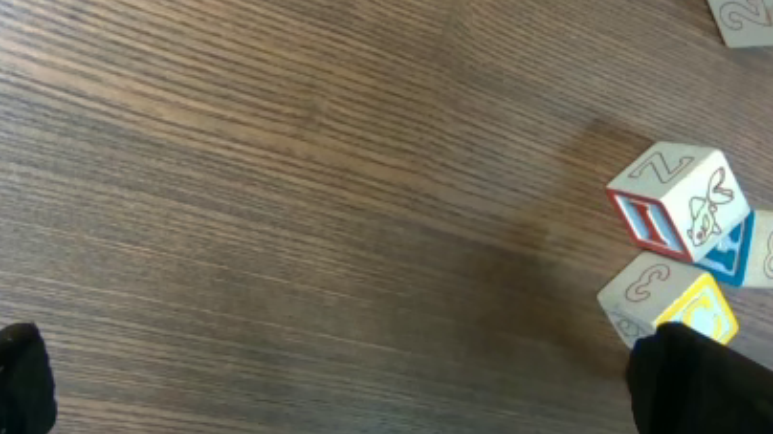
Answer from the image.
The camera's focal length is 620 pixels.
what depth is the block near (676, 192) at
21.1 centimeters
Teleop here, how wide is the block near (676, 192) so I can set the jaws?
4.3 centimeters
